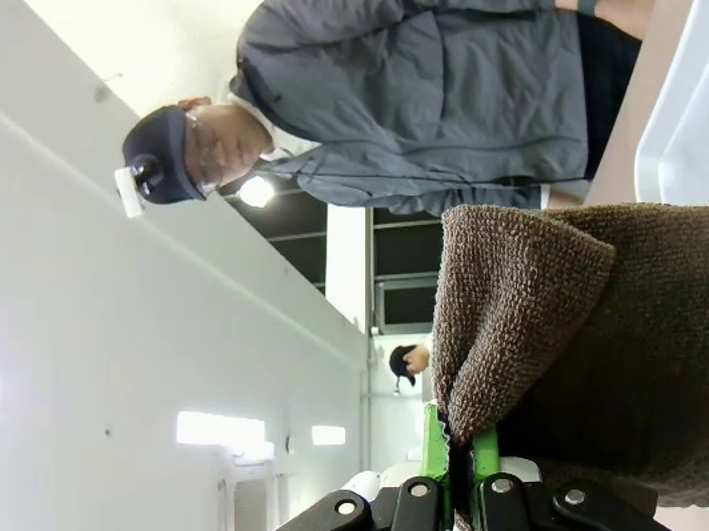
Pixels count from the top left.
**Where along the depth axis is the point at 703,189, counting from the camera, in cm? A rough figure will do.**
Roughly 34 cm.

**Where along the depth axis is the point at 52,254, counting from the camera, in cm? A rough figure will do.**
Roughly 171 cm.

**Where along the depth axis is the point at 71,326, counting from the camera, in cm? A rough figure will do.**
Roughly 177 cm.

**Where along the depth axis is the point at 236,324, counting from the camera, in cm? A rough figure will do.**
Roughly 317 cm.

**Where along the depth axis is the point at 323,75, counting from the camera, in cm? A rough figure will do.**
Roughly 66 cm.

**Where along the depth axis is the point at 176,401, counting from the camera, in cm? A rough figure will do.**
Roughly 242 cm.

